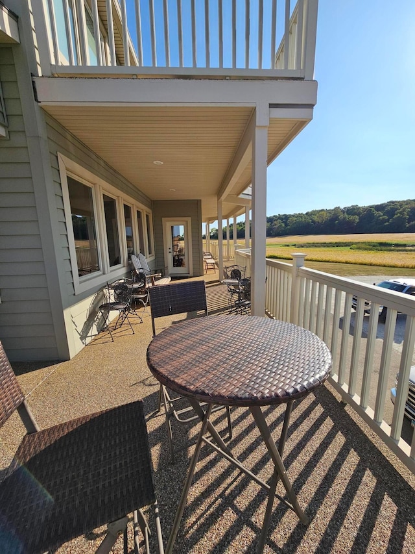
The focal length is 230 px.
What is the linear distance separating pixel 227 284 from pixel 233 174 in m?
2.08

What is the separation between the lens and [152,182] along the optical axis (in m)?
5.55

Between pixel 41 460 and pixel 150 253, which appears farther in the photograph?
pixel 150 253

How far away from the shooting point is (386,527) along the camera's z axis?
1.08 meters

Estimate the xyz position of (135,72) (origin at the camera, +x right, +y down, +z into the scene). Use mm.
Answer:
(-730, -2080, 2350)

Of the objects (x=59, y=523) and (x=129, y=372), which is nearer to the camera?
(x=59, y=523)

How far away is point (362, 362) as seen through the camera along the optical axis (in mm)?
2742

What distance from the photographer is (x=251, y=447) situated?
4.96 feet

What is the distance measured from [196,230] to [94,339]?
17.8ft

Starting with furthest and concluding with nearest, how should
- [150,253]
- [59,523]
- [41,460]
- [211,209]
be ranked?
[211,209] → [150,253] → [41,460] → [59,523]

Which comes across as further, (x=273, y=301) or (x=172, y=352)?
(x=273, y=301)

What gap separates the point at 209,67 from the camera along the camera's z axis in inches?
94.6

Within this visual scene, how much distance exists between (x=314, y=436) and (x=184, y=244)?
283 inches

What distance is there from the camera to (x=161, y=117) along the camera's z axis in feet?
8.63

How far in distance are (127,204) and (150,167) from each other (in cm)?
127

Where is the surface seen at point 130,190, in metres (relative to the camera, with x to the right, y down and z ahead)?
(-1.81, -2.02, 5.40)

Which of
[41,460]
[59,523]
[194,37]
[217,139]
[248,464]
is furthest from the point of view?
[217,139]

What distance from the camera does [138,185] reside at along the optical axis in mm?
5734

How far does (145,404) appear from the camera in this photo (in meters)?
1.94

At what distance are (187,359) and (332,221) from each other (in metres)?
25.7

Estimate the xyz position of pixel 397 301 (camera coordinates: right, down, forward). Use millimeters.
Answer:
(1109, 140, 1349)

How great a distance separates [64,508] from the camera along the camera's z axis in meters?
0.75

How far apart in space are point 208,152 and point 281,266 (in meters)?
2.23
